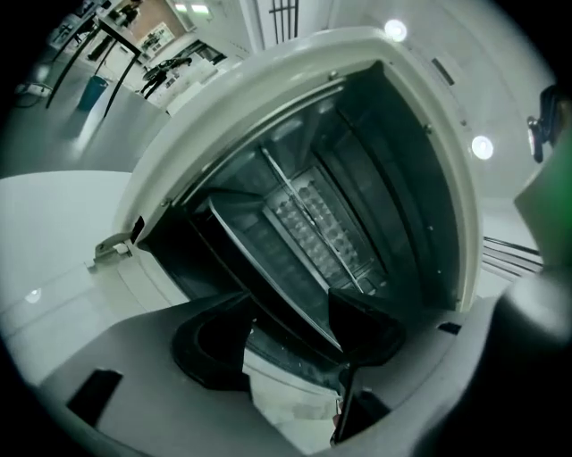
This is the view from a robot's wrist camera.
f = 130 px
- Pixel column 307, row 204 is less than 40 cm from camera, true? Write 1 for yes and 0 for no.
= 1
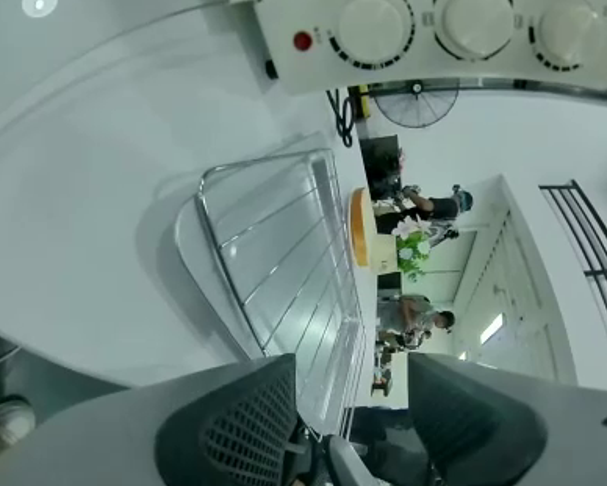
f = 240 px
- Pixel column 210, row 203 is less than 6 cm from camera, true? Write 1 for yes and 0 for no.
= 0
